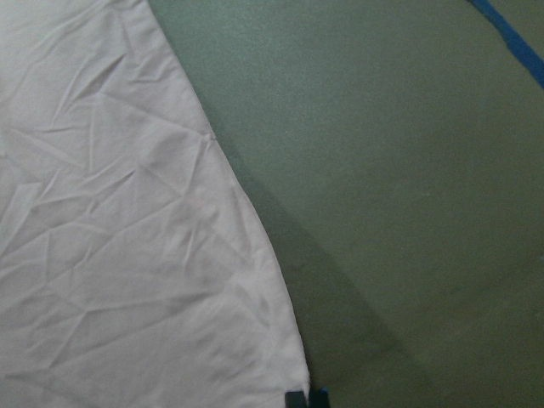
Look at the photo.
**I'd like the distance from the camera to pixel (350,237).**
19.7 cm

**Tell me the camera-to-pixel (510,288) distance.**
18.3 cm

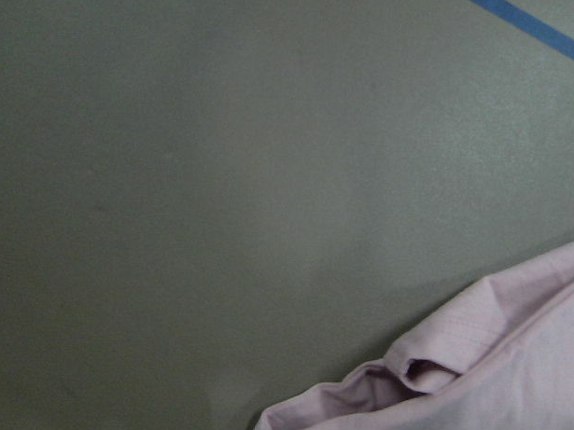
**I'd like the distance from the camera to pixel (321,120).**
19.2 cm

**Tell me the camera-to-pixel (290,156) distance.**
18.8 cm

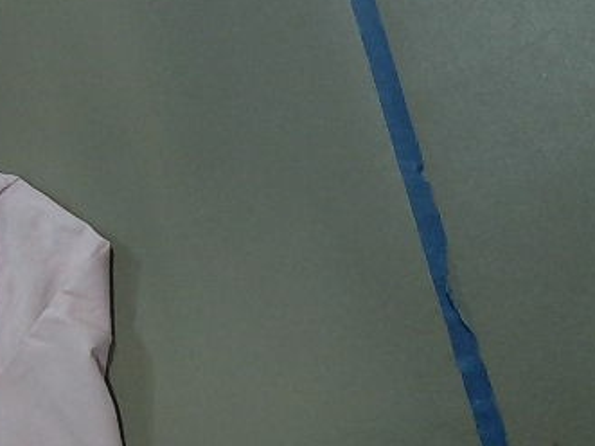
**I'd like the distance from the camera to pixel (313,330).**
34.5 cm

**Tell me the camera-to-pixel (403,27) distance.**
35.8 cm

